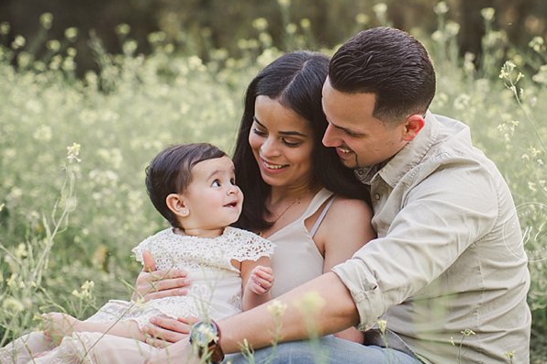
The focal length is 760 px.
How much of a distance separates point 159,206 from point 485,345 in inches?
53.1

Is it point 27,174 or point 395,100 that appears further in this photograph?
point 27,174

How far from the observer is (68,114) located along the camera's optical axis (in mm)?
6114

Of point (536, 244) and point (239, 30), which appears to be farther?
point (239, 30)

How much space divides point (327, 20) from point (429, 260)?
456 inches

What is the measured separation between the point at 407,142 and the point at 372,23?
11.9 meters

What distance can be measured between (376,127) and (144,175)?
255 centimetres

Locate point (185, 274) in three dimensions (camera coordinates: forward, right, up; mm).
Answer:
(2797, -323, -341)

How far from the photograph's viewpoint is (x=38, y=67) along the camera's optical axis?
6.54 meters

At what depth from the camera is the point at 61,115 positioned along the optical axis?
5.89 metres

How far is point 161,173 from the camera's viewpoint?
2964mm

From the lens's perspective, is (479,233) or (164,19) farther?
(164,19)

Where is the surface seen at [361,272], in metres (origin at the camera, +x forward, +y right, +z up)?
(2.15, 0.25, -0.26)

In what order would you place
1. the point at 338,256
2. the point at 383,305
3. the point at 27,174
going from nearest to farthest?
the point at 383,305 < the point at 338,256 < the point at 27,174

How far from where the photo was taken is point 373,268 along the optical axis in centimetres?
215

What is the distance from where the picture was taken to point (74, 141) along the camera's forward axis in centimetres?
536

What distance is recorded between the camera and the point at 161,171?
9.72ft

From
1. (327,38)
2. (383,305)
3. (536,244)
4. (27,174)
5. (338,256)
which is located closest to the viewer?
(383,305)

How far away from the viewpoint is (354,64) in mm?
2461

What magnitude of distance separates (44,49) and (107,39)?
1248 mm

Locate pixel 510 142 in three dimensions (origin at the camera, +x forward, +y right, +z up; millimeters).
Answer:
(3833, 1211, 201)

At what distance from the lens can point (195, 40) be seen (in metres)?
14.1

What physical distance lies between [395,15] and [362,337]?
38.4 ft
